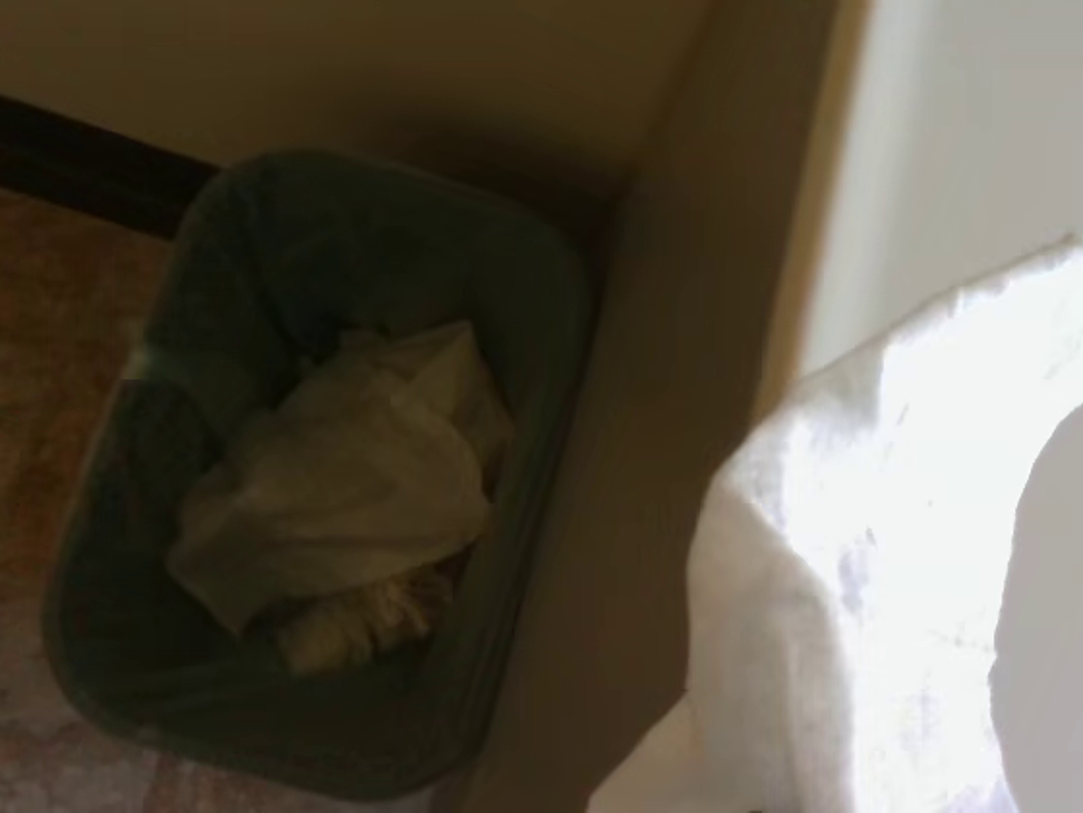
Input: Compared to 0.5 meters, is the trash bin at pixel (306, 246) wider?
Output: No.
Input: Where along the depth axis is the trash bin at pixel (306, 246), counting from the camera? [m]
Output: 0.81 meters.
